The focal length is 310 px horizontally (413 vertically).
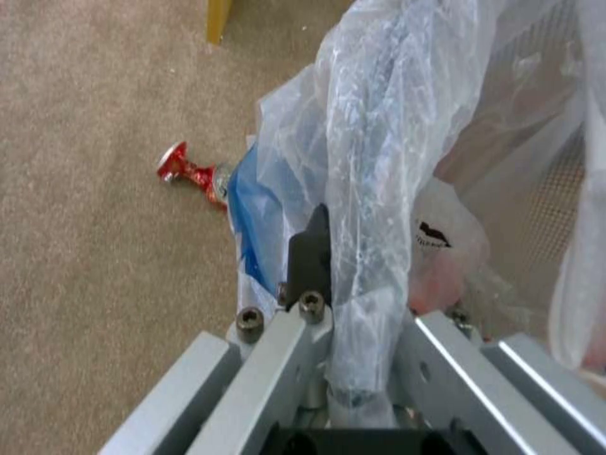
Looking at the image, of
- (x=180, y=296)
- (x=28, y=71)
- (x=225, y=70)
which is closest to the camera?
(x=180, y=296)

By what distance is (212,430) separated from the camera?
0.062m

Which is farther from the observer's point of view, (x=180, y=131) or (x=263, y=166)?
(x=180, y=131)

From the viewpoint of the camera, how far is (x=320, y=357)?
0.312 feet

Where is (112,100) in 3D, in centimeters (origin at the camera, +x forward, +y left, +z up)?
(51.0, 31.8, 16.3)

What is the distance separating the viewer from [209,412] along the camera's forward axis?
74 mm

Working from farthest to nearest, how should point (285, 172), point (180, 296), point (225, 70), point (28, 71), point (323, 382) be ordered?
point (225, 70), point (28, 71), point (180, 296), point (285, 172), point (323, 382)

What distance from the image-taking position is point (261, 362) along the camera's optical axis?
76 mm

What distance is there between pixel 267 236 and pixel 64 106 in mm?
496

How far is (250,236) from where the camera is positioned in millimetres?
172

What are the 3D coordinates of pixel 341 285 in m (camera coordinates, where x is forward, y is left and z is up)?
(0.099, -0.013, -0.013)

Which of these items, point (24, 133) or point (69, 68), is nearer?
point (24, 133)

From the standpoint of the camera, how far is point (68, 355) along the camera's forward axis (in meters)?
0.366

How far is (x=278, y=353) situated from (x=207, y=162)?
1.603 feet

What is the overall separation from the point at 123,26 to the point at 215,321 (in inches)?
18.29

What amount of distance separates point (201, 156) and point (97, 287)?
220 mm

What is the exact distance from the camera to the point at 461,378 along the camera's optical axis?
2.88 inches

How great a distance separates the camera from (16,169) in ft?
1.387

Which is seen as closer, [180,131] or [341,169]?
[341,169]

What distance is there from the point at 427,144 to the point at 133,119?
1.750ft

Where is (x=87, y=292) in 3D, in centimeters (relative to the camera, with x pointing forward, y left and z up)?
(39.5, 27.9, -6.1)

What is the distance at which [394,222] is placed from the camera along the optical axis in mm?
98

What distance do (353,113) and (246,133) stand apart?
1.664ft
